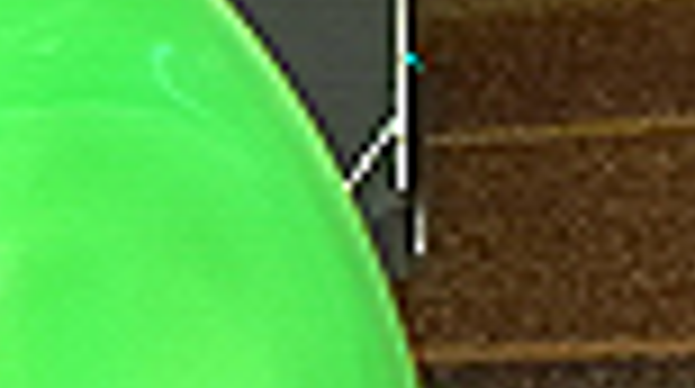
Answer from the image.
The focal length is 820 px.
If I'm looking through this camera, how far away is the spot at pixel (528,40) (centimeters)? About 69.2 cm from the camera.
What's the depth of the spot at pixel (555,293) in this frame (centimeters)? Approximately 68.8 cm.
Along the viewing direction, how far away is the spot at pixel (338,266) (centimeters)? 12.7 cm from the camera.
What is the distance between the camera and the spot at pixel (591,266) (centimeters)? 68.8 cm or so.
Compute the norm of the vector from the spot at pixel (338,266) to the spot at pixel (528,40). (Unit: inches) Estimated: 23.7 in.
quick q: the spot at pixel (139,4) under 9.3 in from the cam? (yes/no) Yes
